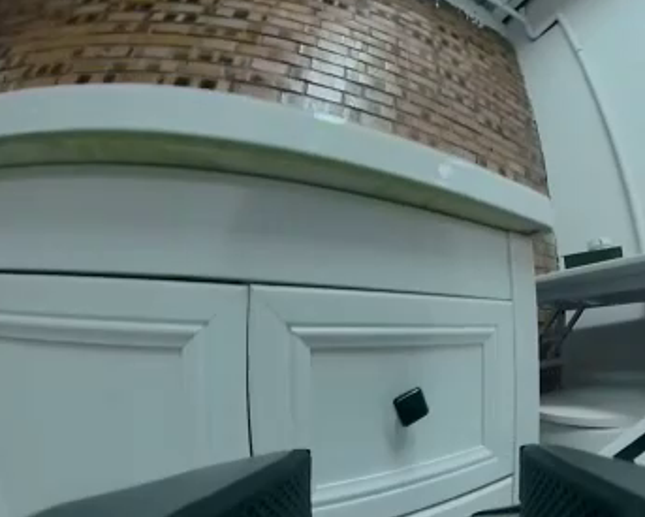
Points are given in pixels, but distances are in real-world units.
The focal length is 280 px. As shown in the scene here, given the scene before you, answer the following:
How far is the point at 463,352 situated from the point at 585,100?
1464mm

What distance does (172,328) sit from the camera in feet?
0.703

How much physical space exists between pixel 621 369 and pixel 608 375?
0.187ft

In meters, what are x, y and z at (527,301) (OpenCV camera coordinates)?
(0.258, 0.050, 0.295)

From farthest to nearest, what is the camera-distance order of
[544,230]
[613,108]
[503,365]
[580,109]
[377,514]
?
[580,109]
[613,108]
[544,230]
[503,365]
[377,514]

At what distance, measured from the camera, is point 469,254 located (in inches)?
11.52

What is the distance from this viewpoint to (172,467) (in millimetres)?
186

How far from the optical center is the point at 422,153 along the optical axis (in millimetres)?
264

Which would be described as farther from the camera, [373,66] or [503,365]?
[373,66]

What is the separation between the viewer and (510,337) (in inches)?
10.86

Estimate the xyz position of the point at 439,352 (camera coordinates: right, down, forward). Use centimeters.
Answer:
(11.4, 9.4, 25.5)

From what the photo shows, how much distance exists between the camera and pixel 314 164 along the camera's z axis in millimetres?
244

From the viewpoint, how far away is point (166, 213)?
0.236 metres

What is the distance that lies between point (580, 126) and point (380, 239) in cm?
138.0

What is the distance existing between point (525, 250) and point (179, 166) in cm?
40.1

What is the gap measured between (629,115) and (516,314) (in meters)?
1.244

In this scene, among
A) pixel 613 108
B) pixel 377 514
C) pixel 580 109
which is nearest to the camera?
pixel 377 514

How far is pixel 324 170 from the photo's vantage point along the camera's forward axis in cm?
25.2

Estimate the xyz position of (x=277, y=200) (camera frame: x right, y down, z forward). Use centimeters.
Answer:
(-4.0, -5.1, 25.9)

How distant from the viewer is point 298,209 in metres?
0.261

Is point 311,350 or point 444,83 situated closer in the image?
point 311,350

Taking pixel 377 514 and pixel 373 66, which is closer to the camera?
pixel 377 514

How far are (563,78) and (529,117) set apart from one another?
0.279m
